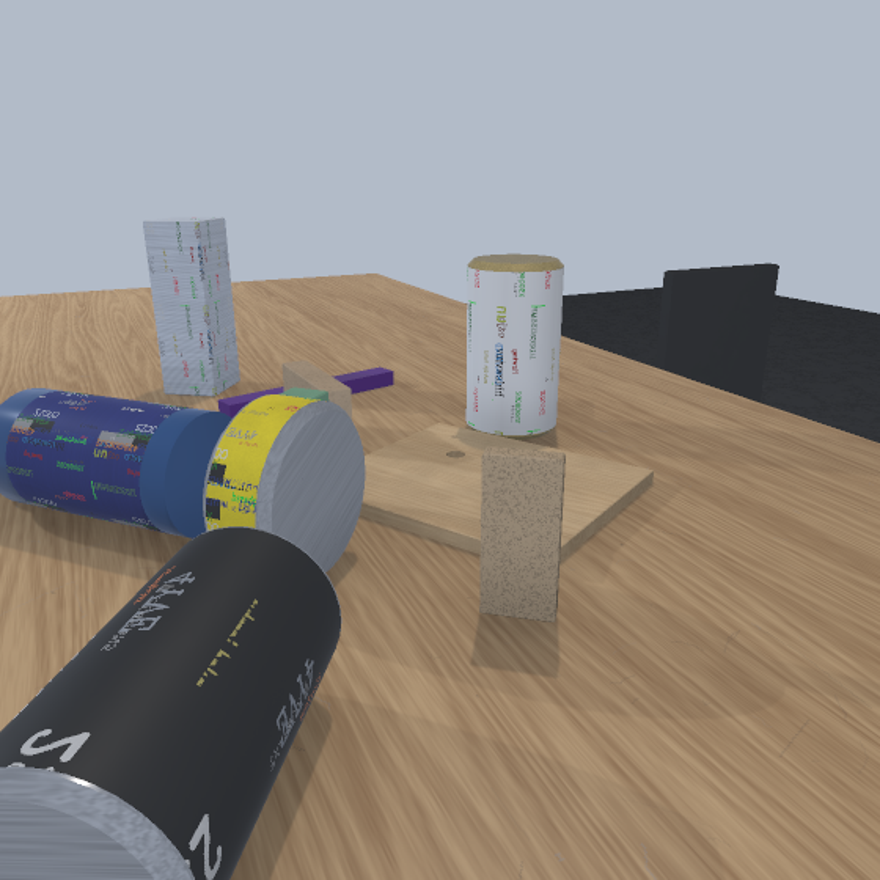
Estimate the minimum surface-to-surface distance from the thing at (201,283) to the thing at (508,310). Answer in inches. 8.7
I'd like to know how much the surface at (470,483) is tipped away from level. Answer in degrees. 0
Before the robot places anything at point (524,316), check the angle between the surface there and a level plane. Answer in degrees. 90
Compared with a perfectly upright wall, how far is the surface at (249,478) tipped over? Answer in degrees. 29
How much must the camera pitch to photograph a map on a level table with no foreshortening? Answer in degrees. 70
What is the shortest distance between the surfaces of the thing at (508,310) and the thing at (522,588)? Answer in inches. 8.3
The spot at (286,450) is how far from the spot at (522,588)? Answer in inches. 4.5
